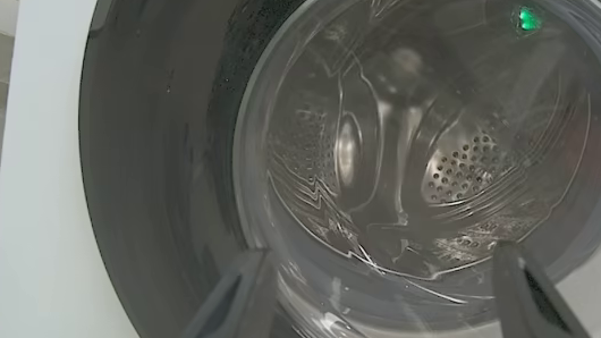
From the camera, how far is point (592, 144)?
1.149ft

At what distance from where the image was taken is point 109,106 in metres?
0.339

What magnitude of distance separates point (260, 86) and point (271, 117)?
0.027 m

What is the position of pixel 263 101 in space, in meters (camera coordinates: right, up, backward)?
(-0.023, 0.043, -0.367)

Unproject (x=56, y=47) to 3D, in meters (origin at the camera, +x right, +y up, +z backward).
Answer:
(-0.143, 0.073, -0.355)

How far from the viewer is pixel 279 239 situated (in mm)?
413

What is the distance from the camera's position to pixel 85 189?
0.381 meters

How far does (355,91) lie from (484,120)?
0.092 meters

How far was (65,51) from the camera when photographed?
0.355 meters

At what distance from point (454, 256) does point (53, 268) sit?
0.950 ft

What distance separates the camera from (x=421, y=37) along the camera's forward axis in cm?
35.4

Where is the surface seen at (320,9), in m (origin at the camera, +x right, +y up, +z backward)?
(0.012, 0.096, -0.334)

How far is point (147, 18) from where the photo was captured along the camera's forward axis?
0.316 meters

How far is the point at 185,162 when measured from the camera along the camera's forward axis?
1.195 feet

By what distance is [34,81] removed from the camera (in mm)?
365
